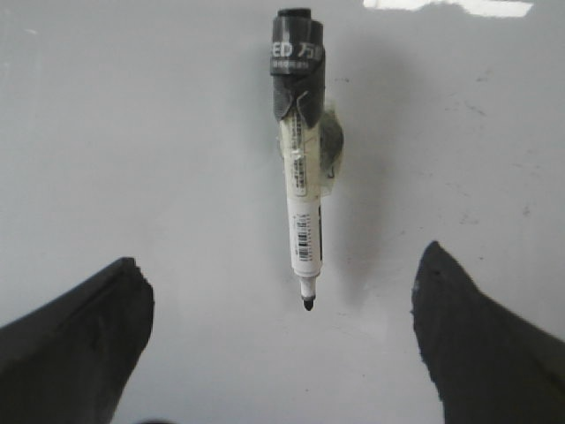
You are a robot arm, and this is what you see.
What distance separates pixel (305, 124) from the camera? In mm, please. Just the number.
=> 172
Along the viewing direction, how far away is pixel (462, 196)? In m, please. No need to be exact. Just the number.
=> 0.20
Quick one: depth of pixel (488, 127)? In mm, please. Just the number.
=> 195
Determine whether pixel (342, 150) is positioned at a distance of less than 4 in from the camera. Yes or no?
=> No
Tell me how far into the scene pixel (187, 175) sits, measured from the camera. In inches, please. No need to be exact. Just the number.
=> 8
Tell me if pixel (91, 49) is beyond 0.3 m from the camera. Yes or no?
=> No
